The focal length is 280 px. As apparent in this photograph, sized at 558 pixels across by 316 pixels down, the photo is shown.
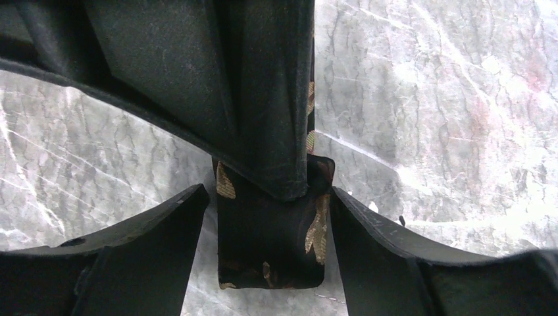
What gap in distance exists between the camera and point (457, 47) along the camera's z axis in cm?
16.1

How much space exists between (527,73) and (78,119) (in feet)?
0.837

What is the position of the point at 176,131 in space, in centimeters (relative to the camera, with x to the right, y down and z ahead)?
(-3.2, -0.9, 8.8)

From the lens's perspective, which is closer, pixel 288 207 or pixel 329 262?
pixel 288 207

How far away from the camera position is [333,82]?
0.159m

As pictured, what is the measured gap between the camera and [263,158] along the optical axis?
100 mm

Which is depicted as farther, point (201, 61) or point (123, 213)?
point (123, 213)

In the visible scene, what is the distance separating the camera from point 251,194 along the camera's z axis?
0.125 m

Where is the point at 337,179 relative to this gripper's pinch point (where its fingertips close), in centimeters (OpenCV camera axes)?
(3.8, -0.7, 0.5)

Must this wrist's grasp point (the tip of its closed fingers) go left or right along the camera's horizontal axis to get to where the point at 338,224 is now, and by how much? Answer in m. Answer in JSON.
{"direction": "right", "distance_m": 0.034}

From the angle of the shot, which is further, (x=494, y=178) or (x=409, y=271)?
(x=494, y=178)

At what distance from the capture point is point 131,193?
0.155 metres

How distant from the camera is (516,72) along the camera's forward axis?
159 mm

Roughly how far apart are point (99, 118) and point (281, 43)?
0.433 feet

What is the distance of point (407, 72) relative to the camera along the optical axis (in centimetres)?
15.9

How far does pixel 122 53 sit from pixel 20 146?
134mm

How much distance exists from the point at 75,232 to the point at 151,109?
11.6cm

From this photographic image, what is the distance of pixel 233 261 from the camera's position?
13.0 centimetres

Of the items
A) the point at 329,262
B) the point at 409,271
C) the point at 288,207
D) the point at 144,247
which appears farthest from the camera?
the point at 329,262

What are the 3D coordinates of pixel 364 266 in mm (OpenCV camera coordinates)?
(28, 34, 91)

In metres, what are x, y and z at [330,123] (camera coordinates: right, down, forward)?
(0.029, -0.020, 0.157)

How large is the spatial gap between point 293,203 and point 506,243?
121 mm

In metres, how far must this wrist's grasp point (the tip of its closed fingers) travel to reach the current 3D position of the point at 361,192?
0.052

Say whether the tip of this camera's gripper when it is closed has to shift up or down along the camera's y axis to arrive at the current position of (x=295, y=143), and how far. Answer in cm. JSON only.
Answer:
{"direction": "up", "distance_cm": 2.3}

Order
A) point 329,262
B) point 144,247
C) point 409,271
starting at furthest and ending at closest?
point 329,262 → point 144,247 → point 409,271

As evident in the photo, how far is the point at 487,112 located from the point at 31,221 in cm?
25.9

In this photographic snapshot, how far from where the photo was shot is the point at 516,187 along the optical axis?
0.153 m
